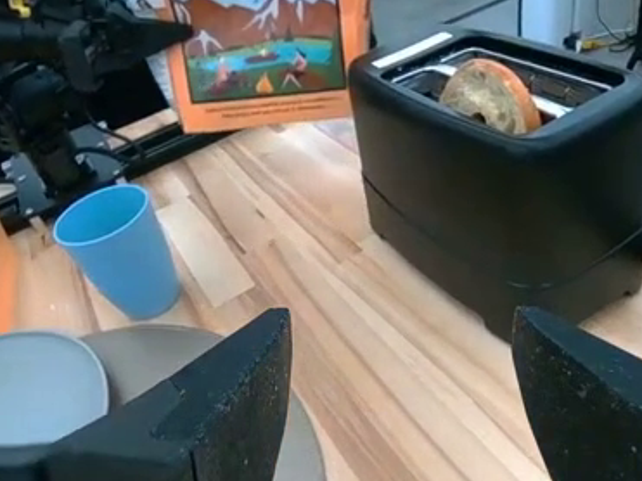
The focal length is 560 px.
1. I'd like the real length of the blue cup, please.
11.7 centimeters.
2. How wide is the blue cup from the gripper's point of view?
6.8 centimeters.
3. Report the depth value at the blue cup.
43.7 centimeters.
